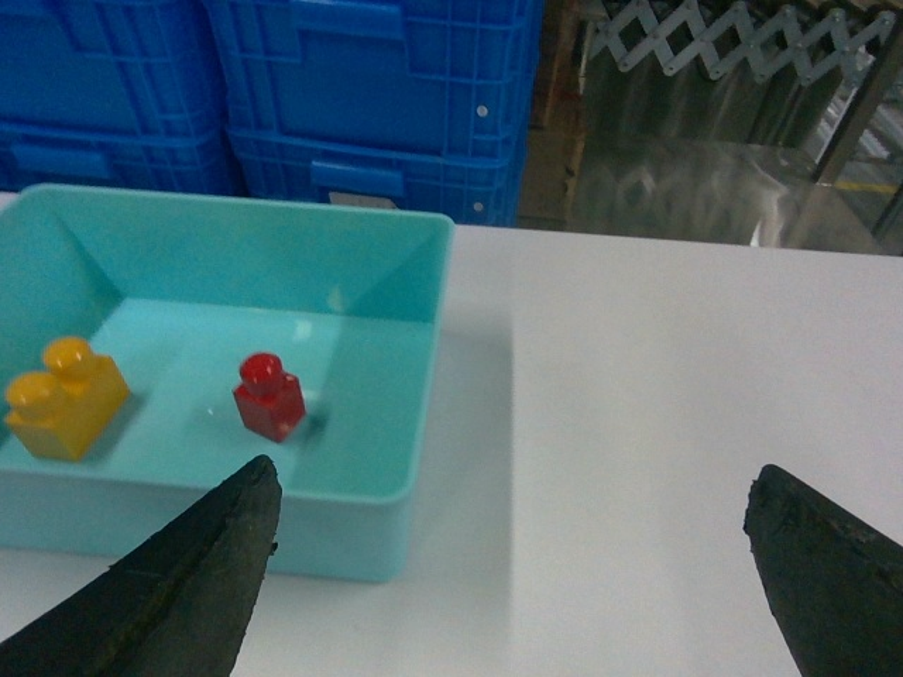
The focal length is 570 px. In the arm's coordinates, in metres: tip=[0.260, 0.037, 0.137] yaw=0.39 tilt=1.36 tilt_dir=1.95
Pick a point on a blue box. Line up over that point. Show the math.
Blue box: at (423, 295)
Spot straight below the gripper: below the picture
Offset right in the picture ≈ -0.033 m
Offset up in the picture ≈ 0.304 m
Picture right, in the arm's axes = (cos(yaw), sin(yaw)) = (cos(0.39), sin(0.39)) = (0.925, 0.380)
Picture up, in the arm's axes = (-sin(yaw), cos(yaw)) = (-0.380, 0.925)
Move = offset right × picture right + offset up × picture up = -0.033 × (0.925, 0.380) + 0.304 × (-0.380, 0.925) = (-0.146, 0.269) m
New position = tip + move = (0.260, 0.037) + (-0.146, 0.269) = (0.114, 0.306) m
Length of the move = √((-0.146)² + 0.269²) = 0.306 m
Lined up already (within 0.02 m)? 0.306 ≥ 0.02, so no
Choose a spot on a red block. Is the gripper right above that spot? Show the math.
Red block: at (270, 395)
Spot straight below the gripper: below the picture
Offset right in the picture ≈ -0.121 m
Offset up in the picture ≈ 0.184 m
Picture right, in the arm's axes = (cos(yaw), sin(yaw)) = (cos(0.39), sin(0.39)) = (0.925, 0.380)
Picture up, in the arm's axes = (-sin(yaw), cos(yaw)) = (-0.380, 0.925)
Move = offset right × picture right + offset up × picture up = -0.121 × (0.925, 0.380) + 0.184 × (-0.380, 0.925) = (-0.182, 0.124) m
New position = tip + move = (0.260, 0.037) + (-0.182, 0.124) = (0.078, 0.161) m
Length of the move = √((-0.182)² + 0.124²) = 0.220 m
Lined up (within 0.02 m)? 0.220 ≥ 0.02, so no
